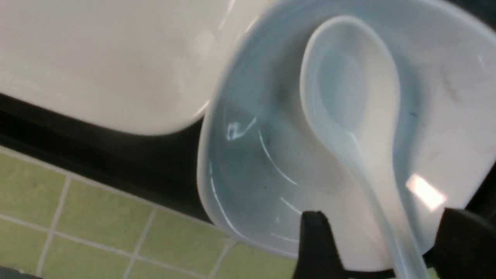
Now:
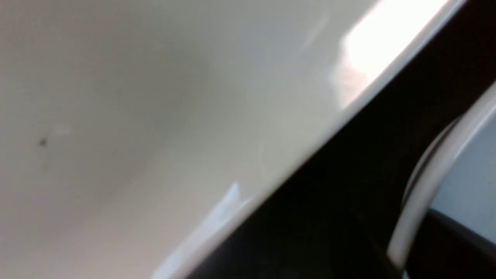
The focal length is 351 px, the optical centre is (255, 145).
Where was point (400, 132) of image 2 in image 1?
out of view
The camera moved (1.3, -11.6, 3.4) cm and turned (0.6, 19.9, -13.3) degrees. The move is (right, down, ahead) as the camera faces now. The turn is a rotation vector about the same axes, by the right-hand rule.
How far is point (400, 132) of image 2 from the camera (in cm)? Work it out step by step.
Match in image 1: out of view, so can't triangulate
Depth ≈ 13.0 cm
